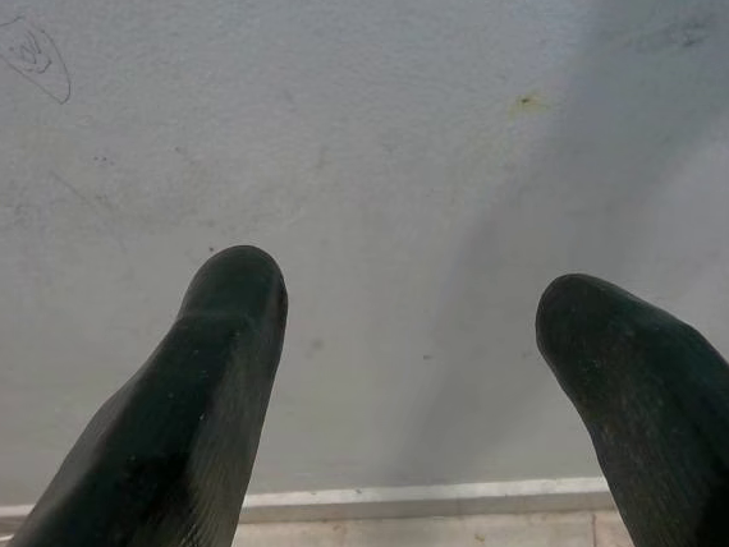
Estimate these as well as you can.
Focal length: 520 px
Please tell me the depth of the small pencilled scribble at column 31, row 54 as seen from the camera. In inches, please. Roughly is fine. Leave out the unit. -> 10
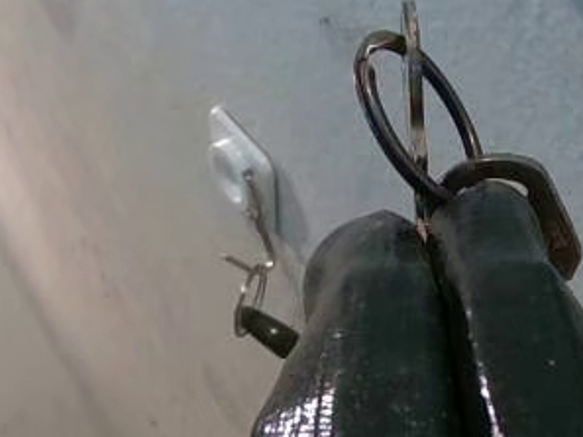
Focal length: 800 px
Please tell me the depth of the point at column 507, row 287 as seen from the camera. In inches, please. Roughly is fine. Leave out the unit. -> 3
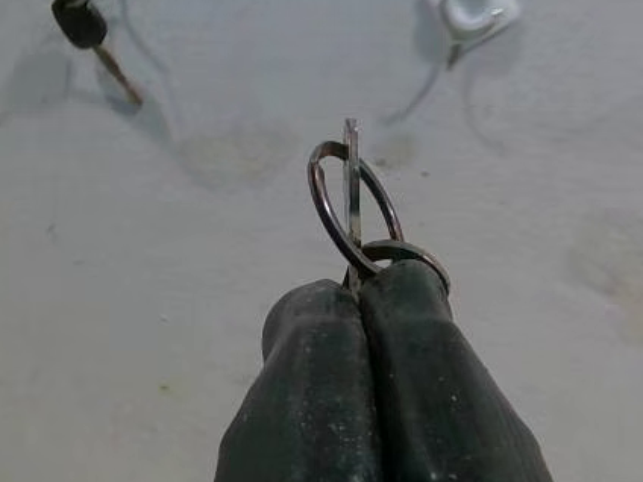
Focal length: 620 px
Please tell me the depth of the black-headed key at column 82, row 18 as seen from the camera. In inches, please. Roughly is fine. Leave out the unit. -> 15
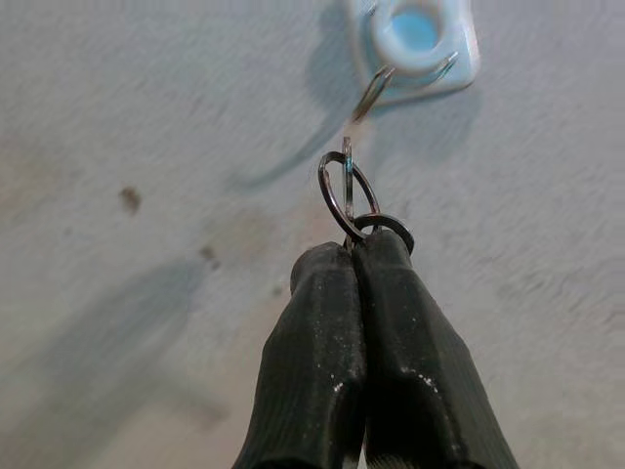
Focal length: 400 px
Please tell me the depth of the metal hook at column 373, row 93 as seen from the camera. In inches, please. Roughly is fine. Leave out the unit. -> 6
